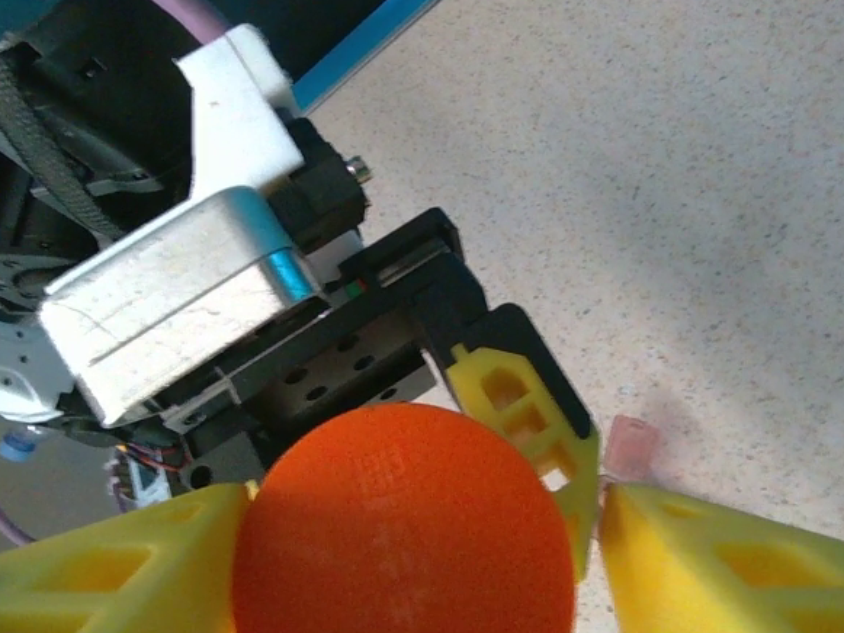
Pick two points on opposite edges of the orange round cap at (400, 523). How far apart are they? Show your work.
True size ≈ 4.5 cm
Opposite edges: (243, 523), (562, 523)
Apparent size = 562 - 243 = 319 px
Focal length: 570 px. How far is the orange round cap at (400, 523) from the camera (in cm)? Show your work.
Distance = focal length * true size / apparent size = 570 * 4.5 / 319 = 8.0 cm
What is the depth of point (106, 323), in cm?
9.0
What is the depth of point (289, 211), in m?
0.103
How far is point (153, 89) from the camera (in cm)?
15.2
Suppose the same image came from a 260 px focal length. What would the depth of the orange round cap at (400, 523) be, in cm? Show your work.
Distance = focal length * true size / apparent size = 260 * 4.5 / 319 = 3.7 cm
